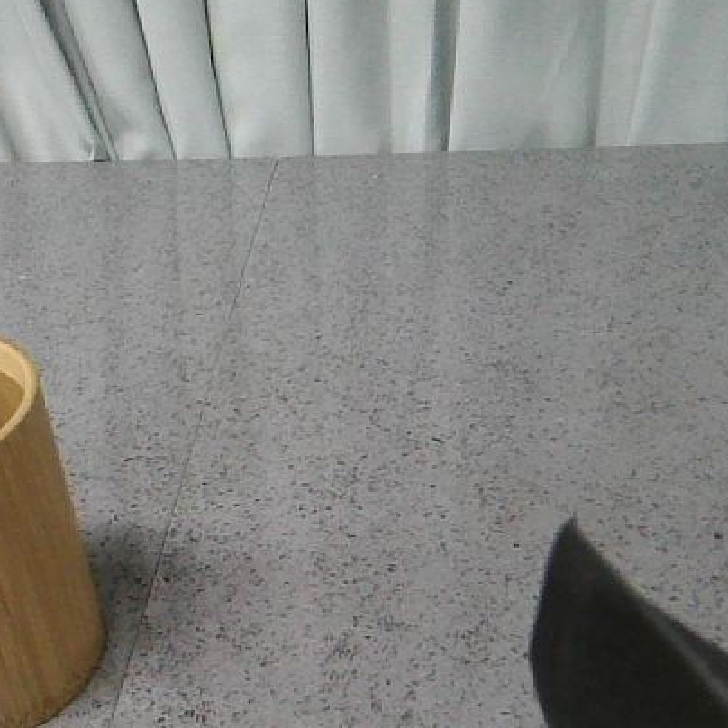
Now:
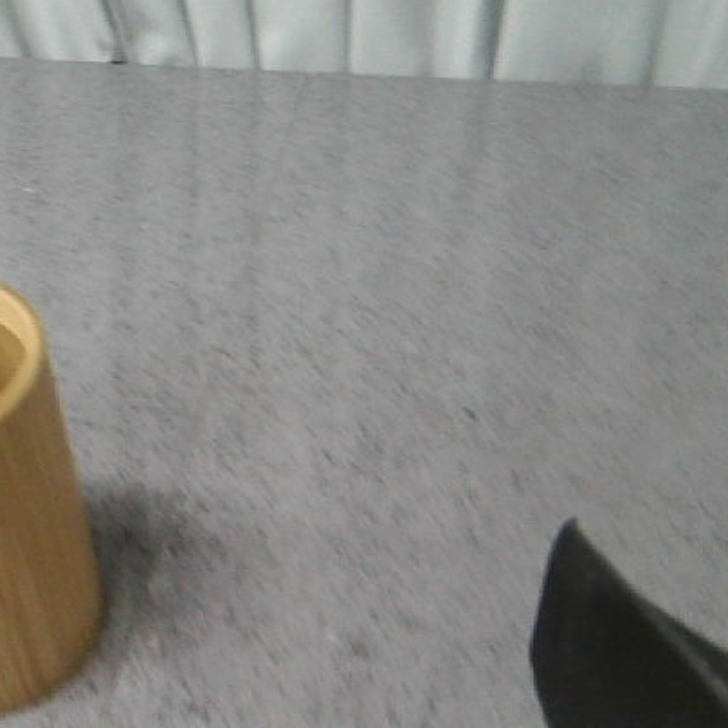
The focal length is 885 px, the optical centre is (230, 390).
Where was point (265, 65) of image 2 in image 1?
[237, 154]
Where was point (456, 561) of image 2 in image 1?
[431, 570]
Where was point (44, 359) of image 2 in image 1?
[39, 394]
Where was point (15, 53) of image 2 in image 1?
[5, 158]
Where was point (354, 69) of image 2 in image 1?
[318, 151]
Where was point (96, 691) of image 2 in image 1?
[99, 706]
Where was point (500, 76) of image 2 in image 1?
[453, 148]
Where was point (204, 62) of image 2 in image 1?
[181, 154]
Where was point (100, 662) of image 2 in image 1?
[102, 680]
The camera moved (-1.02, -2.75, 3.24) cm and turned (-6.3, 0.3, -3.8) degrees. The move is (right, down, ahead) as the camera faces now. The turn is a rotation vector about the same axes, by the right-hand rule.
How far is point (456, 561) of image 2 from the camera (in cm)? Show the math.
Same point in image 1: (431, 570)
Lens distortion: small
Without the rotation = (431, 570) rotated by (6.3, -0.3, 3.8) degrees = (414, 483)
Disparity in y = 483 - 561 = -78 px
Pixels from centre = 483 - 390 = 93 px
Depth = (focal length * move down - pixels from centre * move ahead) / disparity = (885 * (-2.75) - 93 * 3.24) / (-78) = (-2433.75 - 301.32) / (-78) = -2735.07 / (-78) = 35.1 cm
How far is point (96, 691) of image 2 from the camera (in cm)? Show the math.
Same point in image 1: (99, 706)
Lens distortion: small
Without the rotation = (99, 706) rotated by (6.3, -0.3, 3.8) degrees = (82, 591)
Disparity in y = 591 - 691 = -100 px
Pixels from centre = 591 - 390 = 201 px
Depth = (focal length * move down - pixels from centre * move ahead) / disparity = (885 * (-2.75) - 201 * 3.24) / (-100) = (-2433.75 - 651.24) / (-100) = -3084.99 / (-100) = 30.8 cm
